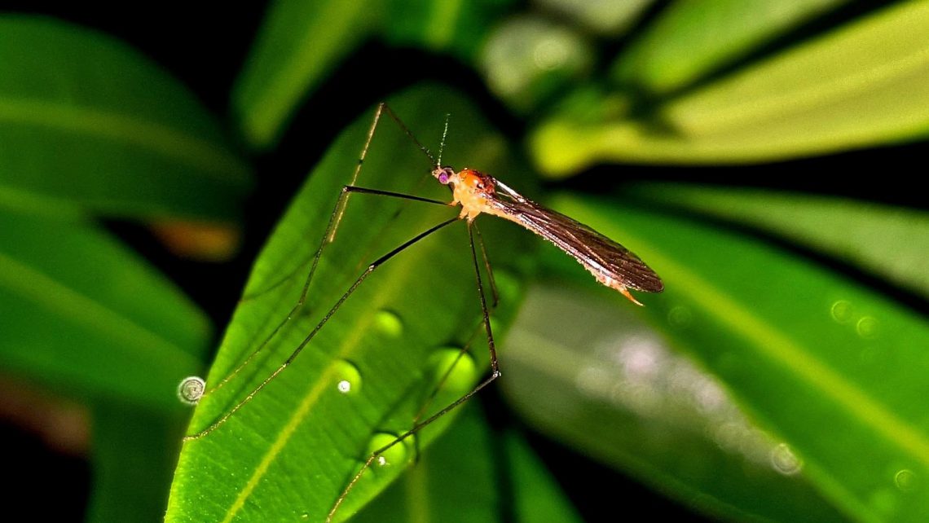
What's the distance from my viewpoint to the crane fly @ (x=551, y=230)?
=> Maybe 6.2 cm.
